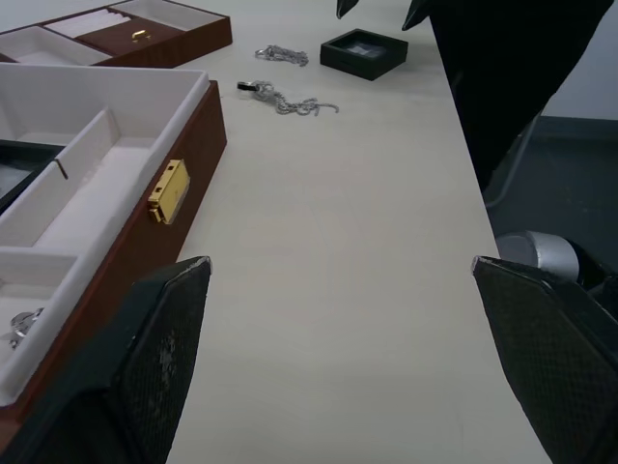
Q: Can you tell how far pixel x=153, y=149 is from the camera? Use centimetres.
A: 19.7 cm
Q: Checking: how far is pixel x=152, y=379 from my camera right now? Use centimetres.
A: 6.3 cm
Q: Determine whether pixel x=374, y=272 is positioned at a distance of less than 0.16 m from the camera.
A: no
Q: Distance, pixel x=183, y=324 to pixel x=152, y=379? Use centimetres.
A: 1.7 cm
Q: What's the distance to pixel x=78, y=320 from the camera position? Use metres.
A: 0.137 m
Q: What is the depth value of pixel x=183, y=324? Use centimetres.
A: 8.0 cm
